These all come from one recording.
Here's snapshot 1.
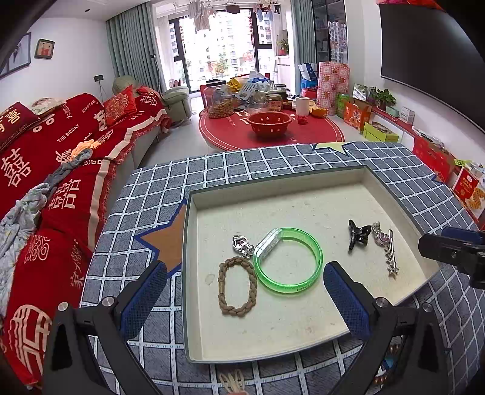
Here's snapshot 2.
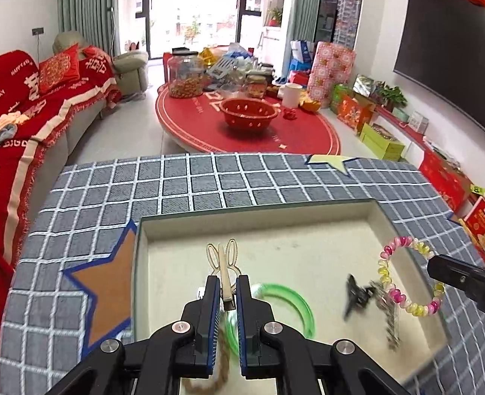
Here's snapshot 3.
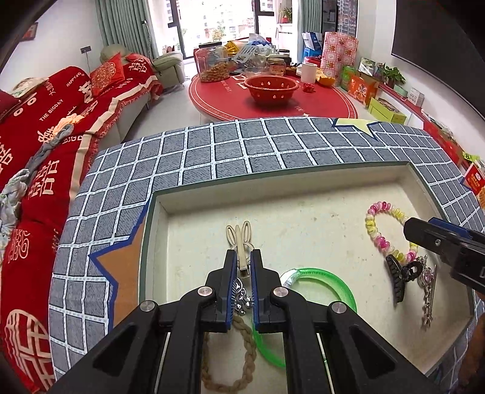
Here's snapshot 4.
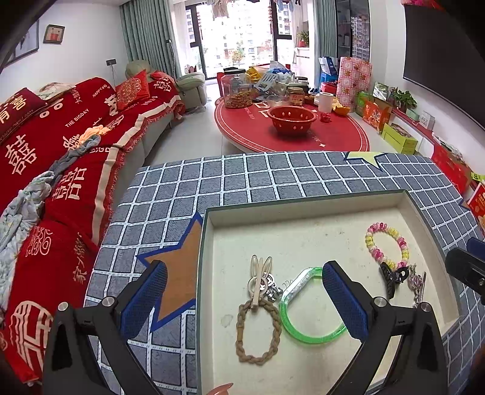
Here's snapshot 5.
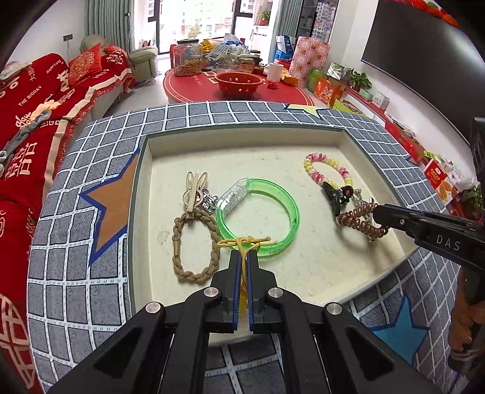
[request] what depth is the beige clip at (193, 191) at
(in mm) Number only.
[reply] 171
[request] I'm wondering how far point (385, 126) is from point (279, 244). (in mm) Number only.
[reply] 1760
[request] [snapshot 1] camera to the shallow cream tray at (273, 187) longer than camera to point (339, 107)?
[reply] no
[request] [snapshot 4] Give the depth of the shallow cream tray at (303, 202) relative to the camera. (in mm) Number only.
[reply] 211
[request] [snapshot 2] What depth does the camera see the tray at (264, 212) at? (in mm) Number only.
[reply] 245
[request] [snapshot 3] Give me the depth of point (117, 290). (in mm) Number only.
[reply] 132
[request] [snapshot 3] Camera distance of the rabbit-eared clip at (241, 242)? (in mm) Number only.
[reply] 144
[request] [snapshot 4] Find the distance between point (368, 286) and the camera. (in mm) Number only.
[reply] 157
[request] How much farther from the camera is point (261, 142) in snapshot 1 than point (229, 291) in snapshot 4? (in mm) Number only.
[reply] 501
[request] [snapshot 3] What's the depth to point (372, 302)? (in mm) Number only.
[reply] 112
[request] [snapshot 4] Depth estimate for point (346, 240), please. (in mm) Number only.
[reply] 201
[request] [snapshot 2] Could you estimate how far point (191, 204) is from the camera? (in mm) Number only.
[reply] 281
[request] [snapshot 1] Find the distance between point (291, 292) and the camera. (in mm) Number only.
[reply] 172
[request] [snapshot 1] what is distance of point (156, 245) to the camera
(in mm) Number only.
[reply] 234
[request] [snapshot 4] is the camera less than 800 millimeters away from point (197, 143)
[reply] no
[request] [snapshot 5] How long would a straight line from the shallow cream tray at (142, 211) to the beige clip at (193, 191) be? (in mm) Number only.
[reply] 53
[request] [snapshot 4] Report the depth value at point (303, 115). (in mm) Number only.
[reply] 649
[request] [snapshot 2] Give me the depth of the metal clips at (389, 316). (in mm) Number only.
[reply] 187
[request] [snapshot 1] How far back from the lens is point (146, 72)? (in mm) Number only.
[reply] 2141
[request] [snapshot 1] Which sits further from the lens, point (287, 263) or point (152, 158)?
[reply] point (152, 158)
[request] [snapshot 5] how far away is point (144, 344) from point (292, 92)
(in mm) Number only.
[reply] 934
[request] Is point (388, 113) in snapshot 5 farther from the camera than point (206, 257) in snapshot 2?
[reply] yes
